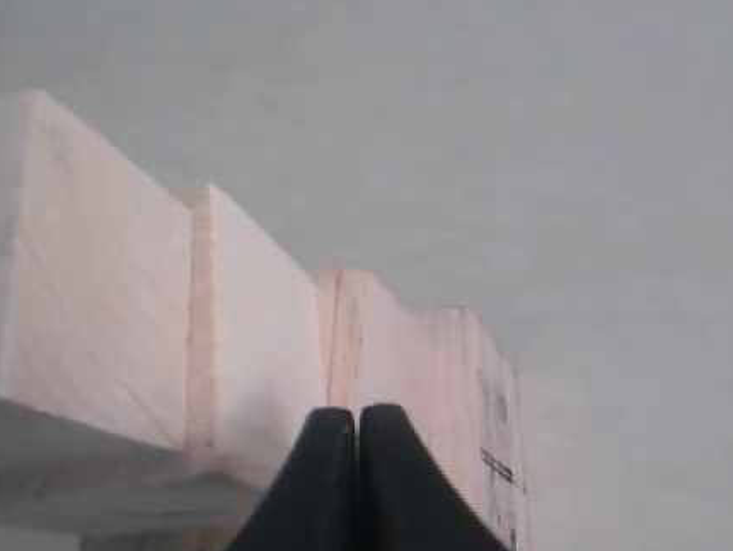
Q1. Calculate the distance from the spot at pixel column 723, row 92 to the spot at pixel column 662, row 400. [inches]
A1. 4.6 inches

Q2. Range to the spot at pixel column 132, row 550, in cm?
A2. 17.4 centimetres

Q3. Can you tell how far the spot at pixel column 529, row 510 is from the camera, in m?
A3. 0.286 metres

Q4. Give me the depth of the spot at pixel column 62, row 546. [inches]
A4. 13.3 inches

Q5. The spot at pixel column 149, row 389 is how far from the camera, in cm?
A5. 11.5 centimetres

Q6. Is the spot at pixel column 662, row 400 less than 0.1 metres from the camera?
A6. No

